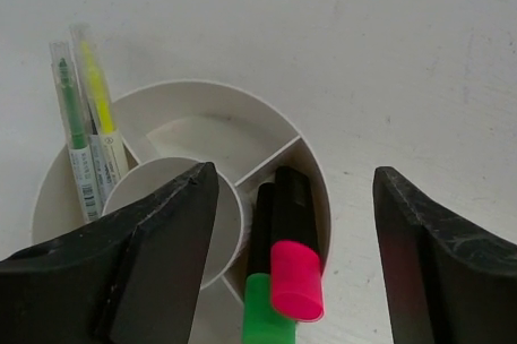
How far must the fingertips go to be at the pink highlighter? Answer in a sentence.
I estimate 7.4 cm.
